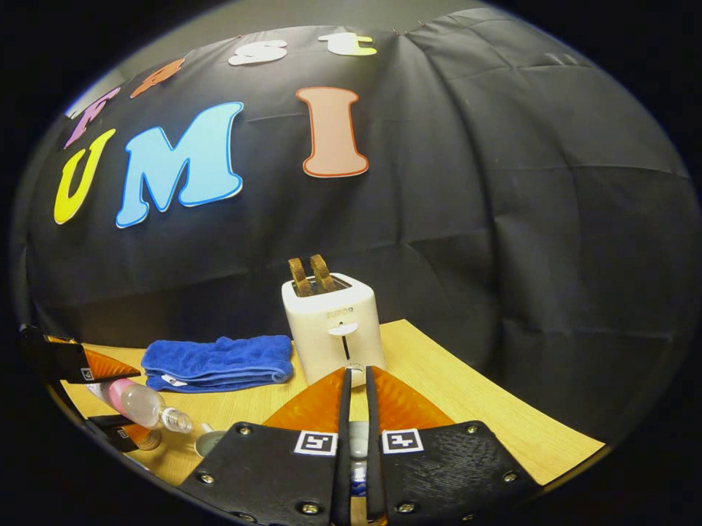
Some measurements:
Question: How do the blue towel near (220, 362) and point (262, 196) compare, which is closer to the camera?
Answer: The blue towel near (220, 362) is in front.

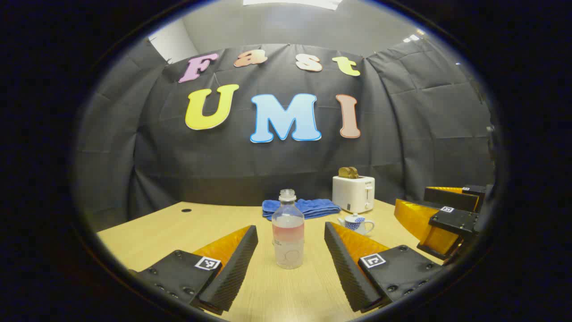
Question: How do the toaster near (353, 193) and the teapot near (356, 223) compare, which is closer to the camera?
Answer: The teapot is in front.

